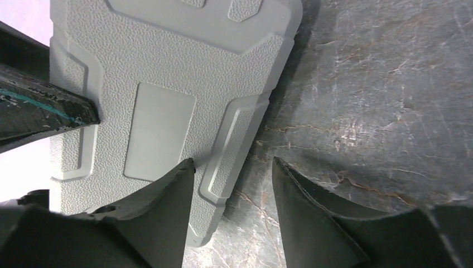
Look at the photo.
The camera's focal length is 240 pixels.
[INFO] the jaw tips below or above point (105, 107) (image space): below
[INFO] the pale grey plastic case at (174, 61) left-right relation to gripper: left
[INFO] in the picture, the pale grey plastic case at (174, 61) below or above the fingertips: above
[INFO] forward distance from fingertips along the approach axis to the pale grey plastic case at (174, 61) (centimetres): 2.9
